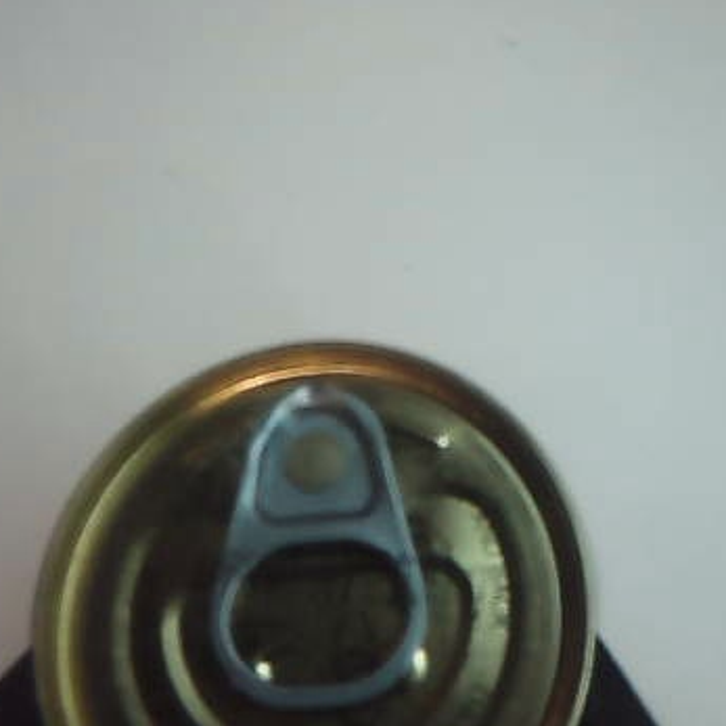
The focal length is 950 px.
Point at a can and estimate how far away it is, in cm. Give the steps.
Location: (312, 584)
Edge pixels: (42, 569), (584, 569)
Size in the image = 584 - 42 = 542 px
True size ≈ 5.4 cm
Depth = focal length × true size / size in the image = 950 × 5.4 / 542 = 9.5 cm
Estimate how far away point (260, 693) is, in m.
0.089
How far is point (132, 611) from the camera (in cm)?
9.3
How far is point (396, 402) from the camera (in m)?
0.102
